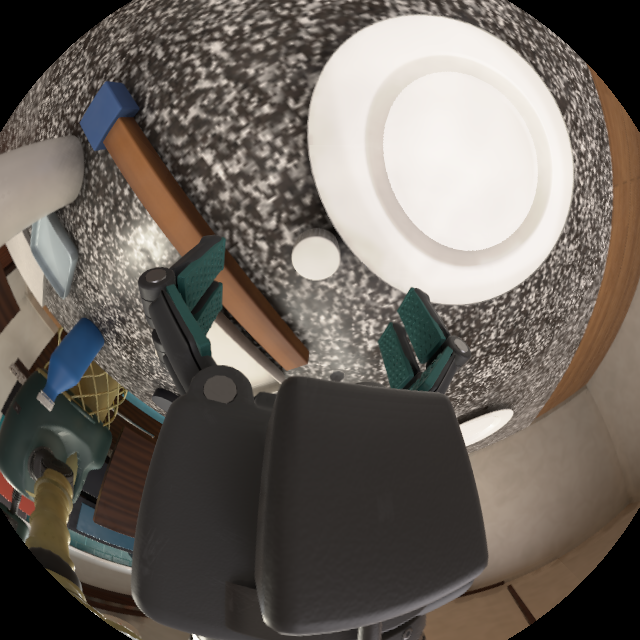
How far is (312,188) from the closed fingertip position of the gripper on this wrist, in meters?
0.08

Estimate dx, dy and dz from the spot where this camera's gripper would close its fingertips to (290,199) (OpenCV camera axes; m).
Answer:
(-0.018, -0.076, 0.015)

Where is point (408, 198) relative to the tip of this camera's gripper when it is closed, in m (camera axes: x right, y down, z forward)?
(0.071, -0.076, 0.006)

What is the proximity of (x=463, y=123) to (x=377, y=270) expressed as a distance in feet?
0.47

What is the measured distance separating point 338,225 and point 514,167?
171 millimetres

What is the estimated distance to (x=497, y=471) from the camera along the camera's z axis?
2.63 metres

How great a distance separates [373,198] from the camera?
13.5 centimetres

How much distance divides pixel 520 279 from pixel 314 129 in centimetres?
23.0

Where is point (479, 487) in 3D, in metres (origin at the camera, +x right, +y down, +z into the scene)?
(3.062, 3.215, 2.636)

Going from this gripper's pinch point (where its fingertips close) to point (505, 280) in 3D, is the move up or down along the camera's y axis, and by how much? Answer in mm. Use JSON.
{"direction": "up", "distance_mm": 24}

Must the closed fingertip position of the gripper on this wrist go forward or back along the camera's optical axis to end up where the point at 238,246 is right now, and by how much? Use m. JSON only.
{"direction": "forward", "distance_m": 0.040}

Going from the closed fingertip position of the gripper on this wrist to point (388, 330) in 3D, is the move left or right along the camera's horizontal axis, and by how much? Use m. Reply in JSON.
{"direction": "right", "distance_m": 0.052}

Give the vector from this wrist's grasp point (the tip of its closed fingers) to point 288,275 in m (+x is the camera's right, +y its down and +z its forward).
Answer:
(-0.023, -0.025, 0.058)

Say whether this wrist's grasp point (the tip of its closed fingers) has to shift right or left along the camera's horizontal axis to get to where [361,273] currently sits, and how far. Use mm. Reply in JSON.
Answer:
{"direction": "right", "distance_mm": 41}

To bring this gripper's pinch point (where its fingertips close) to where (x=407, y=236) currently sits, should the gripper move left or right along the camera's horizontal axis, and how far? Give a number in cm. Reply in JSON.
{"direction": "right", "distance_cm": 7.1}

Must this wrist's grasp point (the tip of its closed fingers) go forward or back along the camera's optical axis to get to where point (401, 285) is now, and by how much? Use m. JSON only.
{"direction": "forward", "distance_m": 0.041}

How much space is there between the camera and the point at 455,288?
176 mm

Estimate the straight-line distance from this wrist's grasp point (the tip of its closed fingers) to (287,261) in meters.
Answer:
0.07

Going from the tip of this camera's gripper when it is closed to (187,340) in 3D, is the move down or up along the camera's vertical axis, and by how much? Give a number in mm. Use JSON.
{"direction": "down", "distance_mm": 20}

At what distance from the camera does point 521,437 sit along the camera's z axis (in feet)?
9.02
